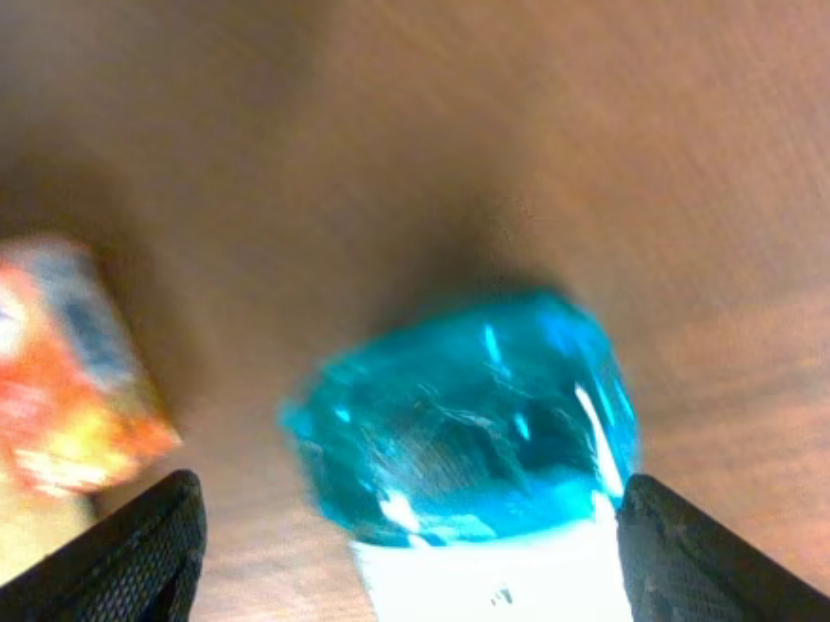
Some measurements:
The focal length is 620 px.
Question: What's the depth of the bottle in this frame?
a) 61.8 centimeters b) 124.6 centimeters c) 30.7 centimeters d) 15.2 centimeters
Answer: d) 15.2 centimeters

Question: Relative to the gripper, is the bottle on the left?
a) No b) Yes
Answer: a) No

